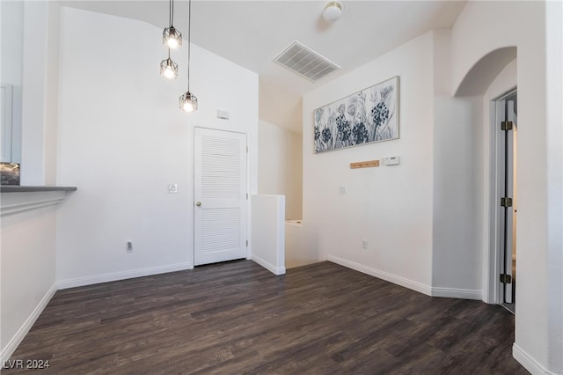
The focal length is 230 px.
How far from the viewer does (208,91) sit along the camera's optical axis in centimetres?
357

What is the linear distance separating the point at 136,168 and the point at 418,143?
352cm

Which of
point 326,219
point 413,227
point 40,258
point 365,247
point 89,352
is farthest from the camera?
point 326,219

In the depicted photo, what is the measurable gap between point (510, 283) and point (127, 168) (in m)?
4.54

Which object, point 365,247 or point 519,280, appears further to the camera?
point 365,247

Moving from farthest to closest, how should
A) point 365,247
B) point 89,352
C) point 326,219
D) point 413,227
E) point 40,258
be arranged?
point 326,219
point 365,247
point 413,227
point 40,258
point 89,352

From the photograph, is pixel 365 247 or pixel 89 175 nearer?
pixel 89 175

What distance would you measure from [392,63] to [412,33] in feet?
1.17

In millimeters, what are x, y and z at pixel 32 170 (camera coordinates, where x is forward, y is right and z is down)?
(2289, -2430, -168)

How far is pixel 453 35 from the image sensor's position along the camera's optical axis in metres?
2.55

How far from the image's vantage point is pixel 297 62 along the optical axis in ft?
11.7

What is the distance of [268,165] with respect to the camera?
6.07 metres

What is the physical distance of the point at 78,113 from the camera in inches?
109

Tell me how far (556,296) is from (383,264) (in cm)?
175

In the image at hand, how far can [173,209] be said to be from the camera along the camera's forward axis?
3314 millimetres

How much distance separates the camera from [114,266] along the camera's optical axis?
116 inches

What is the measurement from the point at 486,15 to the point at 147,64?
12.3ft

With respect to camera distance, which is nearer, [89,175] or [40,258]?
[40,258]

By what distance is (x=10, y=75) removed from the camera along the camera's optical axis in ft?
7.50

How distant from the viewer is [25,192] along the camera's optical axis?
1.58m

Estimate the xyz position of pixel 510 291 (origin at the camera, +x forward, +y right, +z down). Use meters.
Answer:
(2.40, 2.35, 1.07)

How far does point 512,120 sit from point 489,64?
684 mm

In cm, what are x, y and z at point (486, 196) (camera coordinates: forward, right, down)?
(249, 217, 10)
